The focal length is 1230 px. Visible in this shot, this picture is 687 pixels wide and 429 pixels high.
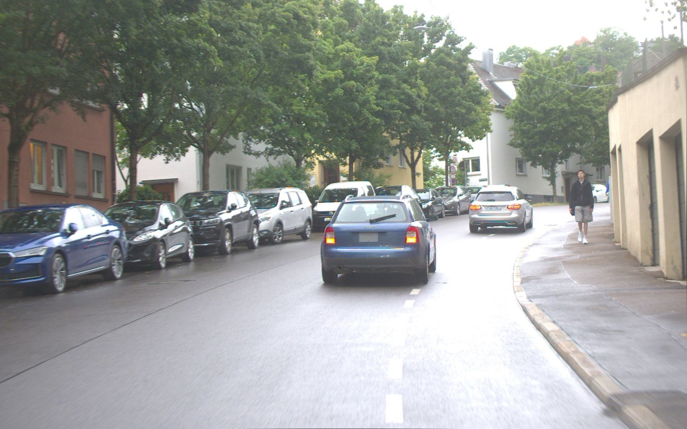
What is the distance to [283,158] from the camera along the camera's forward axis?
180 feet

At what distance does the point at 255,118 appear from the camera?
139ft

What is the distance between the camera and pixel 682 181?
1918cm

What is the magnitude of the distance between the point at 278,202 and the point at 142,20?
13.4m

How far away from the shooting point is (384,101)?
48.9 meters

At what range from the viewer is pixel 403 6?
63.7 meters

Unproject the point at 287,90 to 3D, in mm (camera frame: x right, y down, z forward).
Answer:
(-1817, -3995, 41314)

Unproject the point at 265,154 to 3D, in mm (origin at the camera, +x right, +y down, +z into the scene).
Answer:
(-2910, -2150, 47268)

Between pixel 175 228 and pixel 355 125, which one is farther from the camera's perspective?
pixel 355 125

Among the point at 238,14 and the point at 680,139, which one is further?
the point at 238,14

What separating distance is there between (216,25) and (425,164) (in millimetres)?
33856

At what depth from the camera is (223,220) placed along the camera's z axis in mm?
30286

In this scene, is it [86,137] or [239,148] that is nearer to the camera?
[86,137]

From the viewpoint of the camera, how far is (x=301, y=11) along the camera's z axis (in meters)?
37.3

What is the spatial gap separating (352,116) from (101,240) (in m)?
26.2

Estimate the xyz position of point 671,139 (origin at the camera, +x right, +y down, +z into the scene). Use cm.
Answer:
(519, -110, 1925)

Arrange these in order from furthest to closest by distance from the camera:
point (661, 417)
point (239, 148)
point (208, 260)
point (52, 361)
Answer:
point (239, 148)
point (208, 260)
point (52, 361)
point (661, 417)

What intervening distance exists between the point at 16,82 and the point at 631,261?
39.3 ft

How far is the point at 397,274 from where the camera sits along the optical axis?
19.3 m

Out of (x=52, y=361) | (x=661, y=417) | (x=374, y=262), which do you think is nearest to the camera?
(x=661, y=417)

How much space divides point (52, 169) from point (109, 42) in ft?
24.1

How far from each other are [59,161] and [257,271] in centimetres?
1440

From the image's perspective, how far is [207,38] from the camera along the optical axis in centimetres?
3380
